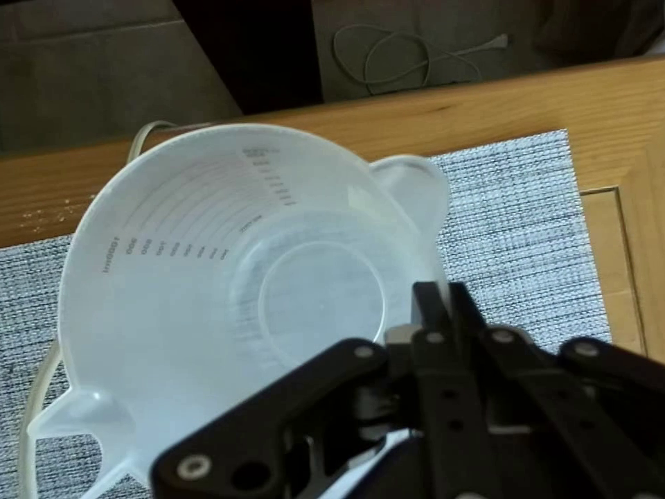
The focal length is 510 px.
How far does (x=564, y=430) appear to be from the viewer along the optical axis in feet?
0.28

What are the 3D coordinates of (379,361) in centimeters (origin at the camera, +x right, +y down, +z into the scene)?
(1.1, 2.6, 11.7)

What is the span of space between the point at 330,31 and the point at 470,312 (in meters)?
0.98

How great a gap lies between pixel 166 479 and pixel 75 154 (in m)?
0.30

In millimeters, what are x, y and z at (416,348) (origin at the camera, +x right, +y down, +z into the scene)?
(21, 24, 123)

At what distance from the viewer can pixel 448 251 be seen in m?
0.32

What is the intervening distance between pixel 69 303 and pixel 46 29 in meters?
1.07

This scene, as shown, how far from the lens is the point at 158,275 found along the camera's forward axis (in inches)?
8.21

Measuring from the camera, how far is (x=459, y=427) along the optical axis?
87mm

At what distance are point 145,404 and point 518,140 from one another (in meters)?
0.26

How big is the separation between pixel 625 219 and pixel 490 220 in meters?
0.09

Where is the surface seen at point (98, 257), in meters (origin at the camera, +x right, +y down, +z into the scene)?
(-0.080, 0.003, 0.178)

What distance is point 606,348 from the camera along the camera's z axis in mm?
119

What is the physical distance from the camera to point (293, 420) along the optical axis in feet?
0.32

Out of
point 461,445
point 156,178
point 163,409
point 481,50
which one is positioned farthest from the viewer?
point 481,50

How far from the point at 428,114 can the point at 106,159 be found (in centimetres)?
20.9

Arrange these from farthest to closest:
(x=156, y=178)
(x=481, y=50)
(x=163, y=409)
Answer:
(x=481, y=50) → (x=163, y=409) → (x=156, y=178)

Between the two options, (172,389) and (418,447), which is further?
(172,389)

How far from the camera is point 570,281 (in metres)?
0.32

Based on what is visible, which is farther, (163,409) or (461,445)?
(163,409)

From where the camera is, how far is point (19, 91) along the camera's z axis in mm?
1014

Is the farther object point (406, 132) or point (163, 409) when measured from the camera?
point (406, 132)

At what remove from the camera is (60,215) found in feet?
1.09
